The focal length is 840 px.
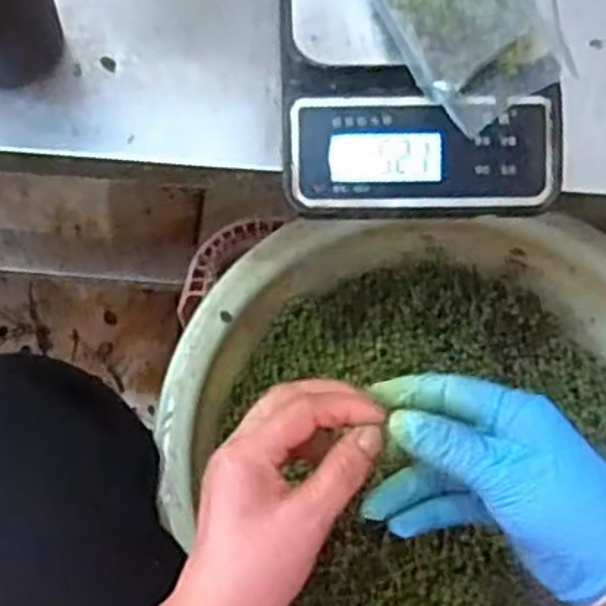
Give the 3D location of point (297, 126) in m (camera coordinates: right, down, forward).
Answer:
(-0.004, -0.097, 0.465)

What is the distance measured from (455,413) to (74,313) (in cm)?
59.2

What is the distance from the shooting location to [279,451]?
388mm

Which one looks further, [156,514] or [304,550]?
[156,514]

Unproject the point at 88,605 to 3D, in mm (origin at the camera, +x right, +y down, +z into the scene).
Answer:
(-119, 167, 453)

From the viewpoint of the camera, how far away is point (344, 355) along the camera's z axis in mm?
609

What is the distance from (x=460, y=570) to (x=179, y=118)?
337mm

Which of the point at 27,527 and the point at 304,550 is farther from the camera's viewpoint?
the point at 27,527

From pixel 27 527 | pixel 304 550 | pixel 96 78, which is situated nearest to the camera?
pixel 304 550

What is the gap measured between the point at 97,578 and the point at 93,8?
34.6 cm

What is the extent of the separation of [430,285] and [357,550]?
205mm

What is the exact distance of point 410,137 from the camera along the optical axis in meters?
0.469

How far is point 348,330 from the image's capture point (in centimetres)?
62.9

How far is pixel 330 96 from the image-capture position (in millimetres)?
469

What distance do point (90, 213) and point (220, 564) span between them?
653mm

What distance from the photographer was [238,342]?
0.615m

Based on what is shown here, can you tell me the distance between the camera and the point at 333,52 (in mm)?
459

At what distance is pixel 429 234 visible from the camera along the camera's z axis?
2.109ft

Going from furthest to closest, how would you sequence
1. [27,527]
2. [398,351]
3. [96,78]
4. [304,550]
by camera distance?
[398,351] > [96,78] > [27,527] > [304,550]

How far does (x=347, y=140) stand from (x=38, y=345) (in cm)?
54.5

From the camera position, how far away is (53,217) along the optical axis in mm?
946

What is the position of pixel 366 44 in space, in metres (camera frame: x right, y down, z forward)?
(0.033, -0.140, 0.461)
